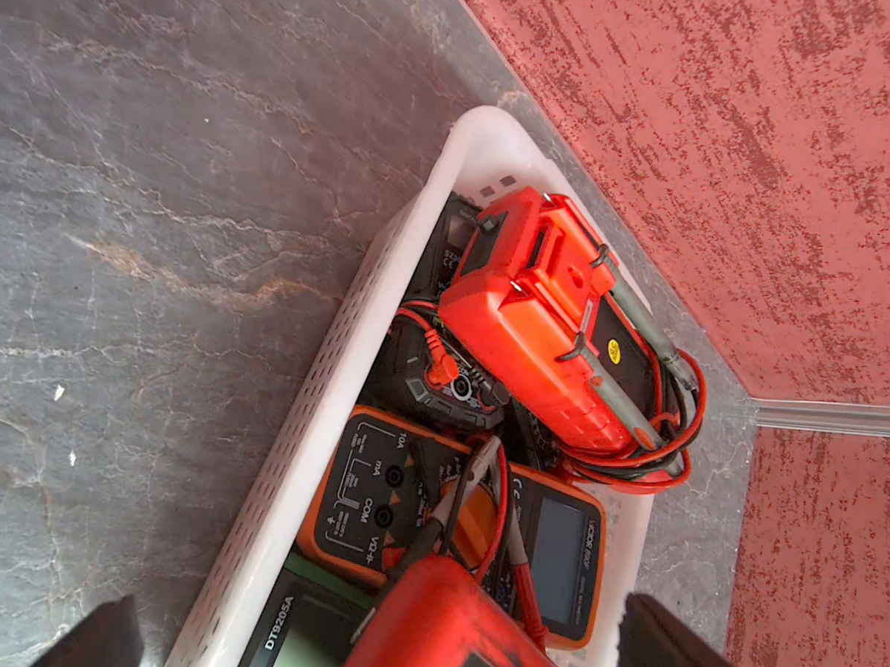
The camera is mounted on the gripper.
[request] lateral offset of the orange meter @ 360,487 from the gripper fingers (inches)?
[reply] Left by 0.3 inches.
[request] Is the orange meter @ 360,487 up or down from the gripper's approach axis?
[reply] Down.
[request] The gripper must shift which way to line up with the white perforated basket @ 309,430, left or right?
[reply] Left.
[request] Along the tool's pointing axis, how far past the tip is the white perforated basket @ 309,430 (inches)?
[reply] 3.6 inches.
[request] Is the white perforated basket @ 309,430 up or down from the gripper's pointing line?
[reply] Down.
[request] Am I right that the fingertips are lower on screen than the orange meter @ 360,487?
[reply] Yes.
